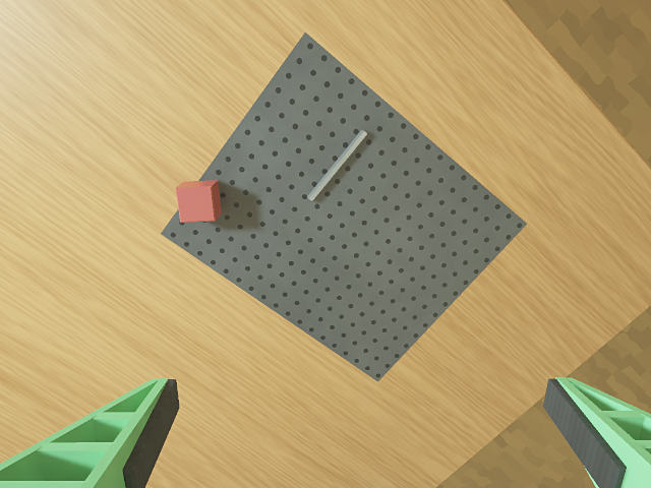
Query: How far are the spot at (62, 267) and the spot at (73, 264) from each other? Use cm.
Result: That's roughly 1.1 cm.
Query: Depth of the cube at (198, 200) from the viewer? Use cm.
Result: Approximately 36.8 cm.
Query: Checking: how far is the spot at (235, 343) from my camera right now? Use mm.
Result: Somewhere near 441 mm.
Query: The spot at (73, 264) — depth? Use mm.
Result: Maybe 411 mm.
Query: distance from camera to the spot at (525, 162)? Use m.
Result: I'd say 0.397 m.
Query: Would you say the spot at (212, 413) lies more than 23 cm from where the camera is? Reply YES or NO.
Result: YES.
